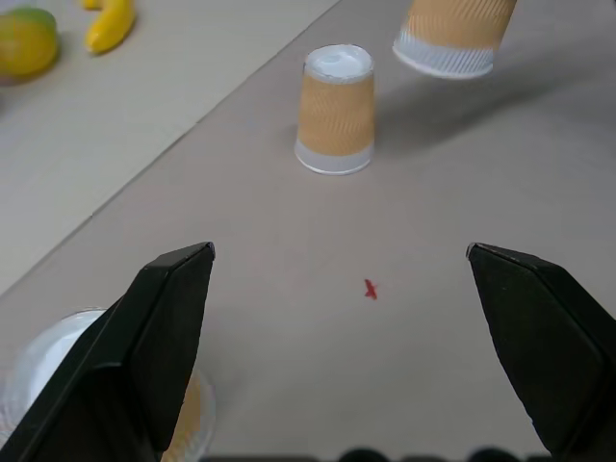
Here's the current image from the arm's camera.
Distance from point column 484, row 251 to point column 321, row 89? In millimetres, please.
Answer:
Looks like 222 mm.
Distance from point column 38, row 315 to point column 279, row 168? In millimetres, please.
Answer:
Looks like 207 mm.
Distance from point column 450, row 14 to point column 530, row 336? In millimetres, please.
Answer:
Looks like 228 mm.
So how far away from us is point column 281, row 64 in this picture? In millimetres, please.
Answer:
Roughly 442 mm from the viewpoint.
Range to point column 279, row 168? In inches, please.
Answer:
Somewhere near 13 in.
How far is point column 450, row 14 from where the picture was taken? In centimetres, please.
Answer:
About 23 cm from the camera.
